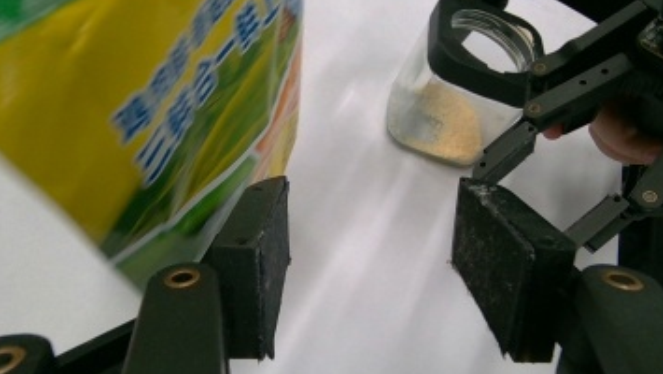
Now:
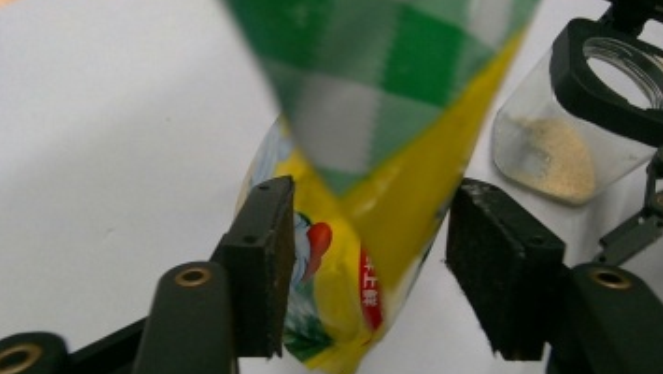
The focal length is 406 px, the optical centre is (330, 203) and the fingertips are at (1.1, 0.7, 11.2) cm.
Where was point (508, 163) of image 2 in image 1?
[403, 131]
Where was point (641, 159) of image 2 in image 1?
[510, 120]
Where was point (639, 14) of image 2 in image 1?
out of view
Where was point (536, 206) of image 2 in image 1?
[428, 168]
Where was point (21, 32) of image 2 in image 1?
out of view
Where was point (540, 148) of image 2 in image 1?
[433, 116]
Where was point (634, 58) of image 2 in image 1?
[501, 28]
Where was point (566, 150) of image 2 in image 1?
[457, 117]
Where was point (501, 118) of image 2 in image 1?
[397, 90]
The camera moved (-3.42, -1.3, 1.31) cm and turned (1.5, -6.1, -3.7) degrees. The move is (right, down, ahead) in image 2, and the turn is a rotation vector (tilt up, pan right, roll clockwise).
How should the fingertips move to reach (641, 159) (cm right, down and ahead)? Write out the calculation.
In image 1: (510, 120)
Lens distortion: small
Without the rotation = (510, 120) rotated by (-1.5, 6.1, 3.7) degrees = (568, 140)
Disparity in x = 568 - 641 = -73 px
Pixels from centre = 568 - 330 = 238 px
Depth = (focal length × move right - pixels from centre × move ahead) / disparity = (406 × (-3.42) - 238 × 1.31) / (-73) = (-1388.52 - 311.78) / (-73) = -1700.3 / (-73) = 23.3 cm
Right of the camera ≈ 18.1 cm
Down from the camera ≈ -2.5 cm
Offset = (right, down, depth) - fingertips = (18.1, -2.5, 23.3) - (1.1, 0.7, 11.2) = (17.0, -3.2, 12.1) cm
Between the fingers? no
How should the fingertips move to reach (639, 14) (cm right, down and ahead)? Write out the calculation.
In image 1: out of view, so can't triangulate
Estimated depth ≈ 24.1 cm
Right of the camera ≈ 18.6 cm
Down from the camera ≈ -11.4 cm
Offset = (right, down, depth) - fingertips = (18.6, -11.4, 24.1) - (1.1, 0.7, 11.2) = (17.5, -12.1, 12.9) cm
Between the fingers? no
